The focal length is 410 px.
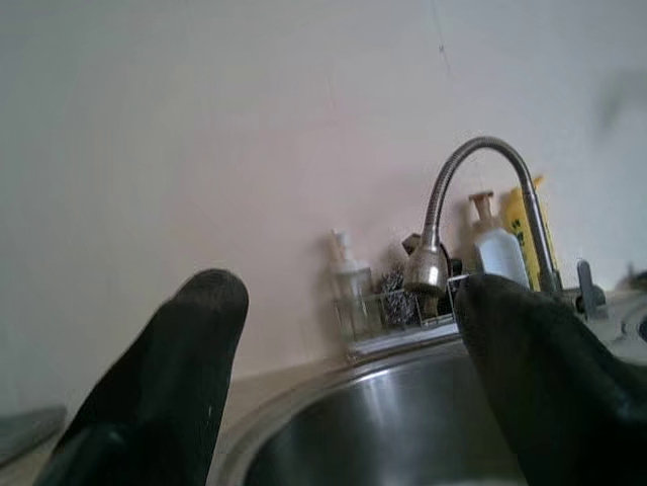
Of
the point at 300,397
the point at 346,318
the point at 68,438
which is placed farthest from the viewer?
the point at 346,318

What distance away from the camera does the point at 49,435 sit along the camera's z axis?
529 mm

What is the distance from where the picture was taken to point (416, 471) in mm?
479

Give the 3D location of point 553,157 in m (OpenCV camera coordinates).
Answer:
(0.359, -0.136, 0.647)

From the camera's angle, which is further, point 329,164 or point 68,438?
point 329,164

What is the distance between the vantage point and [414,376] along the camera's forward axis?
518 millimetres

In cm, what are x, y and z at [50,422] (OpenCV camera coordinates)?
(-36.1, 23.4, 54.1)

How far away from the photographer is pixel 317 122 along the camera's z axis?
64.1 centimetres

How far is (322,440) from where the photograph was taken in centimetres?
45.2

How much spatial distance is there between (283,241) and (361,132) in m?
0.207

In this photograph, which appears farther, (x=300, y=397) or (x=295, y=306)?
(x=295, y=306)

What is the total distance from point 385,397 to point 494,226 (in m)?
0.280

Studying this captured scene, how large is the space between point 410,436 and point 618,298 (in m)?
0.370

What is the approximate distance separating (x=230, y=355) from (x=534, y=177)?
2.148 feet

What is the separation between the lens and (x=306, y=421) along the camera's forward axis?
452mm

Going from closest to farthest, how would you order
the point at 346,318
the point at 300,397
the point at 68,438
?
the point at 68,438 → the point at 300,397 → the point at 346,318

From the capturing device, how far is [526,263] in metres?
0.571

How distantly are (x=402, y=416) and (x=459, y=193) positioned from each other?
332mm

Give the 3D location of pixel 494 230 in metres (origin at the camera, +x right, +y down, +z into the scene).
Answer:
(0.237, -0.018, 0.576)

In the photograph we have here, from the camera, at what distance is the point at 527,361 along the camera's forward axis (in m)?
0.071

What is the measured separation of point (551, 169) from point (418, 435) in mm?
449

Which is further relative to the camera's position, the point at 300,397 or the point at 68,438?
the point at 300,397

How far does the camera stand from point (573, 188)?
0.642 meters
